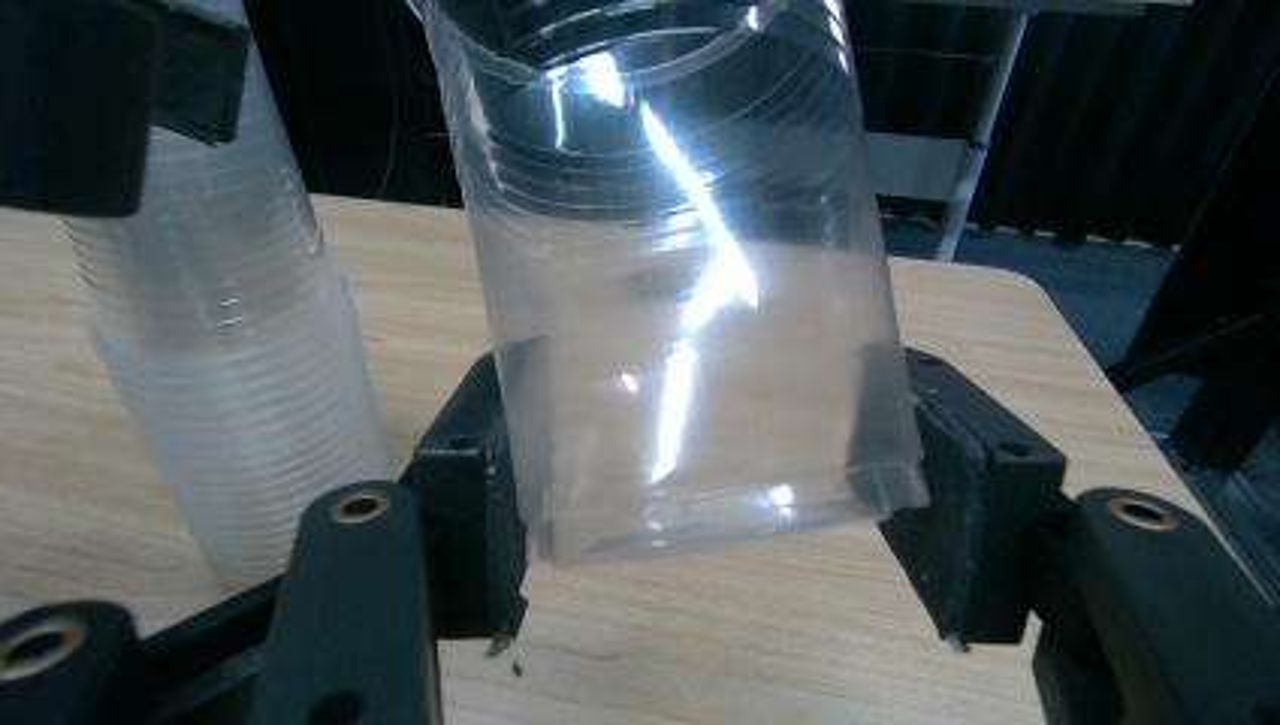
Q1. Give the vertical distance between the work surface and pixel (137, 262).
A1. ~0.118 m

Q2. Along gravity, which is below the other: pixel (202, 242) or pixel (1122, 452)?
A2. pixel (1122, 452)

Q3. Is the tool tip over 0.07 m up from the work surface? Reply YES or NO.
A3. YES

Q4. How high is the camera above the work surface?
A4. ~0.191 m

